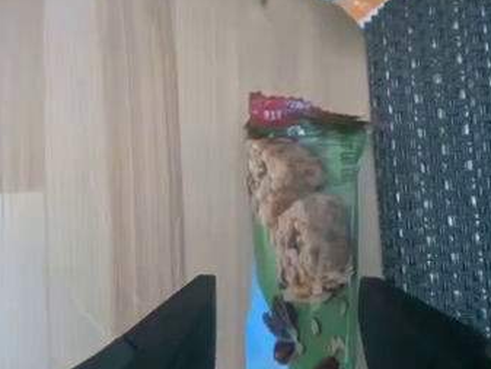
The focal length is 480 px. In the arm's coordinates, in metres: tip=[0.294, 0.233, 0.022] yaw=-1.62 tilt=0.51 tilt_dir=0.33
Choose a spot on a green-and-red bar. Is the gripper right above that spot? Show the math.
Green-and-red bar: pixel (299, 296)
Going straight down, the gripper lands at: (303, 300)
Error right in the picture ≈ -0.001 m
Error up in the picture ≈ 0.001 m
Picture right, in the arm's axes = (cos(yaw), sin(yaw)) = (cos(-1.62), sin(-1.62)) = (-0.049, -0.999)
Picture up, in the arm's axes = (-sin(yaw), cos(yaw)) = (0.999, -0.049)
Move = error right × picture right + error up × picture up = -0.001 × (-0.049, -0.999) + 0.001 × (0.999, -0.049) = (0.001, 0.001) m
New position = tip + move = (0.294, 0.233) + (0.001, 0.001) = (0.295, 0.234) m
Length of the move = √(0.001² + 0.001²) = 0.001 m
Lined up (within 0.02 m)? 0.001 < 0.02, so yes
